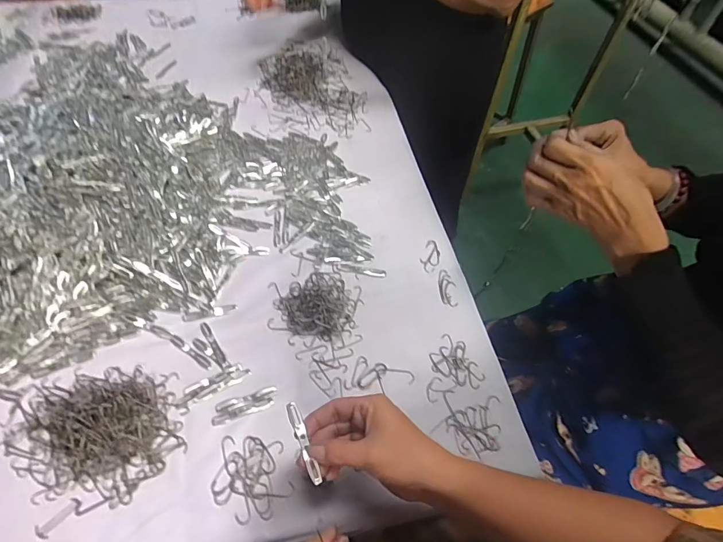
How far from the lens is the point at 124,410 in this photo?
463 millimetres

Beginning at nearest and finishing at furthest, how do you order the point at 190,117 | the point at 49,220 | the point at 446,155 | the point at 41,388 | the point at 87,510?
the point at 87,510, the point at 41,388, the point at 49,220, the point at 190,117, the point at 446,155

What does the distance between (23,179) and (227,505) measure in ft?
1.725

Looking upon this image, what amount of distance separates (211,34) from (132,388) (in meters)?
0.816

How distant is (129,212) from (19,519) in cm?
36.6

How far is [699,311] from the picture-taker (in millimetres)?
379

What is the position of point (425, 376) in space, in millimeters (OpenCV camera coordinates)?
(79, 130, 508)

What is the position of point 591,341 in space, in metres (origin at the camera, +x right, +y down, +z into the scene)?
(0.349, 0.107, 0.623)

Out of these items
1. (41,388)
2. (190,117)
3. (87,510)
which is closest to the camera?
(87,510)

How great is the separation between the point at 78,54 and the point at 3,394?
729 millimetres

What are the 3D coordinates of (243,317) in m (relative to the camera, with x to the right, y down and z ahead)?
(-0.156, 0.061, 0.545)

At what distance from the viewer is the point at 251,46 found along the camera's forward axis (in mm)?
910

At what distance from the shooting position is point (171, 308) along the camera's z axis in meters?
0.547

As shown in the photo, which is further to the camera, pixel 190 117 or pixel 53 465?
pixel 190 117

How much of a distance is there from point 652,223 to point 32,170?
2.527 feet

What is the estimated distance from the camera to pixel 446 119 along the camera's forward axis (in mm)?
853

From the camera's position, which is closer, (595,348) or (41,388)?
(41,388)

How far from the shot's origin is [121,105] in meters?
0.723

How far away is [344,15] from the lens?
864 millimetres

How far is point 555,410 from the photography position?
574mm

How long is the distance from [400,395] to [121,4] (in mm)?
1141

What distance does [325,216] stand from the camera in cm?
64.8

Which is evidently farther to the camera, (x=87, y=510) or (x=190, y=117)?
(x=190, y=117)
